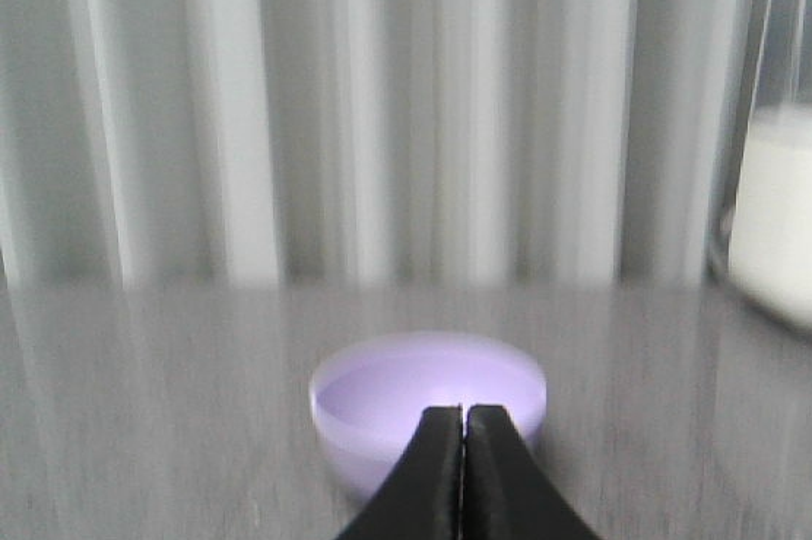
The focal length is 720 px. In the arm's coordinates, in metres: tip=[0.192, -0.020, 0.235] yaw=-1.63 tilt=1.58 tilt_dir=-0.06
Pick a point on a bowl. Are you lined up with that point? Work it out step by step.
Bowl: at (371, 388)
Spot straight below the gripper: below the picture
Offset right in the picture: about -0.059 m
Offset up in the picture: about 0.300 m
Picture right, in the arm's axes = (cos(yaw), sin(yaw)) = (cos(-1.63), sin(-1.63)) = (-0.059, -0.998)
Picture up, in the arm's axes = (-sin(yaw), cos(yaw)) = (0.998, -0.059)
Move = offset right * picture right + offset up * picture up = -0.059 * (-0.059, -0.998) + 0.300 * (0.998, -0.059) = (0.303, 0.041) m
Target = tip + move = (0.192, -0.020) + (0.303, 0.041) = (0.495, 0.021) m
Distance to move = sqrt(0.303^2 + 0.041^2) = 0.306 m
Lined up (within 0.02 m)? 0.306 >= 0.02, so no
